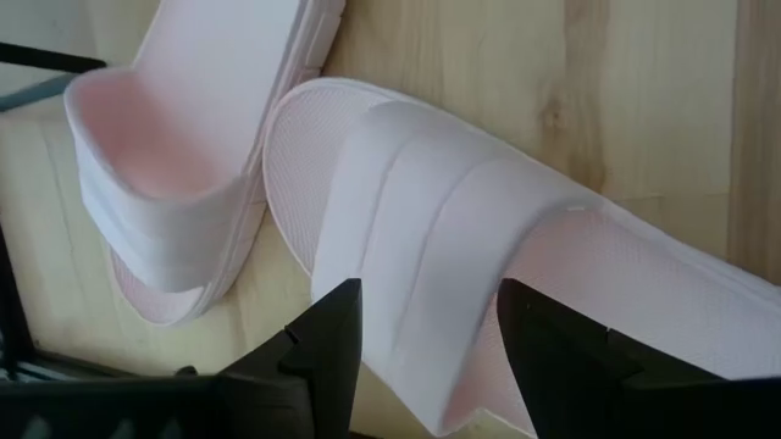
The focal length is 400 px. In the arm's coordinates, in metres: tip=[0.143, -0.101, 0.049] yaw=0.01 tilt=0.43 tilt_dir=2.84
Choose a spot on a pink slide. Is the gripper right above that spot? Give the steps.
Pink slide: pixel (166, 115)
Spot straight below the gripper: (435, 286)
Gap right in the picture ≈ -0.146 m
Gap up in the picture ≈ 0.052 m
Picture right, in the arm's axes = (cos(yaw), sin(yaw)) = (cos(0.01), sin(0.01)) = (1.000, 0.010)
Picture up, in the arm's axes = (-sin(yaw), cos(yaw)) = (-0.010, 1.000)
Move = gap right × picture right + gap up × picture up = -0.146 × (1.000, 0.010) + 0.052 × (-0.010, 1.000) = (-0.147, 0.051) m
Target = tip + move = (0.143, -0.101) + (-0.147, 0.051) = (-0.004, -0.050) m
Length of the move = √((-0.147)² + 0.051²) = 0.156 m
Lined up (within 0.02 m)? 0.156 ≥ 0.02, so no
